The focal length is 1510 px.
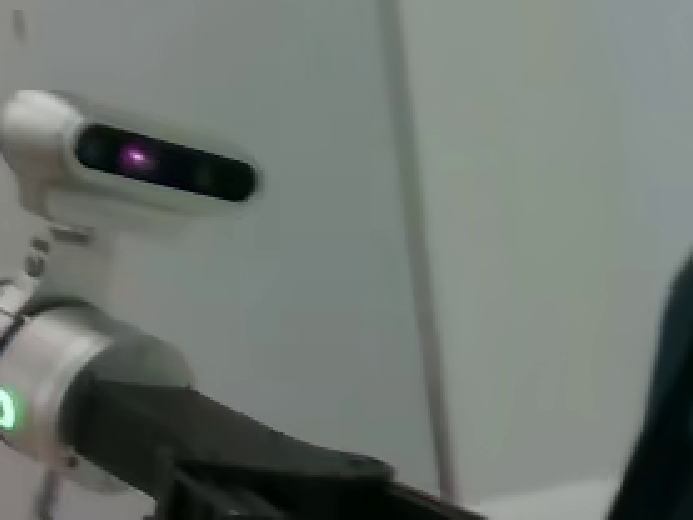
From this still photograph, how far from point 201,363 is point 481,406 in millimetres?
292

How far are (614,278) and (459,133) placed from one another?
32.8cm

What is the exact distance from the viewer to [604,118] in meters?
1.152

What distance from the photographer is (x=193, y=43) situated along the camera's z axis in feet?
5.124

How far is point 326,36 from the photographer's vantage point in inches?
62.29

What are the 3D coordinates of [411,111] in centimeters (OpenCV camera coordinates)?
(6.8, -15.6, 157.4)

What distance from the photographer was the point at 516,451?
1.440 metres

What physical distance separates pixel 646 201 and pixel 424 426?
0.570 m

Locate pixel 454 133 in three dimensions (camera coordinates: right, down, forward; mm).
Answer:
(105, -124, 1476)

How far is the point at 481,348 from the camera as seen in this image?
1.490m

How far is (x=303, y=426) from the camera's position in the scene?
1.594 meters

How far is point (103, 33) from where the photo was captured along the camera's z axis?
5.078ft

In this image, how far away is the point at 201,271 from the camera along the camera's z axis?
5.152 feet

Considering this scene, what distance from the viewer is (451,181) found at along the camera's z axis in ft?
4.902

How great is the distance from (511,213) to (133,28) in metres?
0.452

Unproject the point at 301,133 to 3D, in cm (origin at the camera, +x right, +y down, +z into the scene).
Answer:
(-4.7, -13.2, 158.2)

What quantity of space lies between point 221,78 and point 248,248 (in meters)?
0.178
